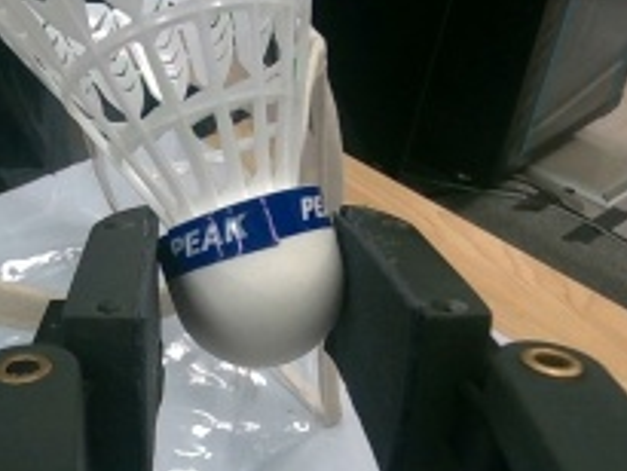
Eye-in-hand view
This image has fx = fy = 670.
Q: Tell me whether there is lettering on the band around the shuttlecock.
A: Yes, there is.
Q: Depth of the white plastic shuttlecock near (249, 270) from the viewer? Report lengths in metres.
A: 0.099
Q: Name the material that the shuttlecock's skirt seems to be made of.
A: White plastic
Q: Guess how far point (420, 295) is from the lens. Report lengths in metres.
A: 0.084
Q: Between point (133, 460) and point (564, 1), which is nearer the lens?
A: point (133, 460)
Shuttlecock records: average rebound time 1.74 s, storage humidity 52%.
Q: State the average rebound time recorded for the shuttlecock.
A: The shuttlecock's average rebound time is 1.74 s.
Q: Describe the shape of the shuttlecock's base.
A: Rounded, like a dome
Q: How much distance lies between point (337, 25) and the white plastic shuttlecock near (249, 270), point to point? Report lengths in metres.
A: 1.418
